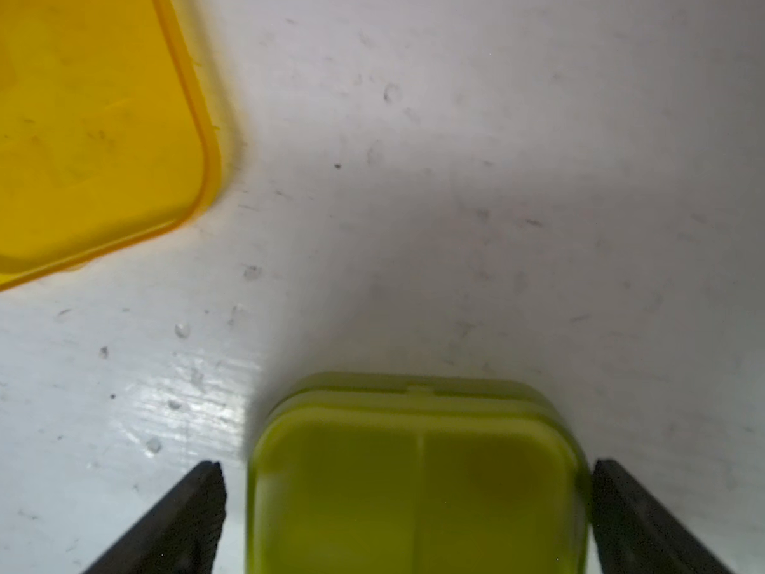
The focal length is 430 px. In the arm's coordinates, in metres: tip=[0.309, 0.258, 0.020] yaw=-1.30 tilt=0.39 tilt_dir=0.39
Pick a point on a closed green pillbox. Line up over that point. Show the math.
Closed green pillbox: at (417, 510)
Spot straight below the gripper: (409, 483)
Gap right in the picture ~ 0.001 m
Gap up in the picture ~ 0.002 m
Picture right, in the arm's axes = (cos(yaw), sin(yaw)) = (cos(-1.30), sin(-1.30)) = (0.267, -0.964)
Picture up, in the arm's axes = (-sin(yaw), cos(yaw)) = (0.964, 0.267)
Move = gap right * picture right + gap up * picture up = 0.001 * (0.267, -0.964) + 0.002 * (0.964, 0.267) = (0.002, 0.000) m
Target = tip + move = (0.309, 0.258) + (0.002, 0.000) = (0.311, 0.258) m
Length of the move = sqrt(0.002**2 + 0.000**2) = 0.002 m
Lined up already (within 0.02 m)? 0.002 < 0.02, so yes
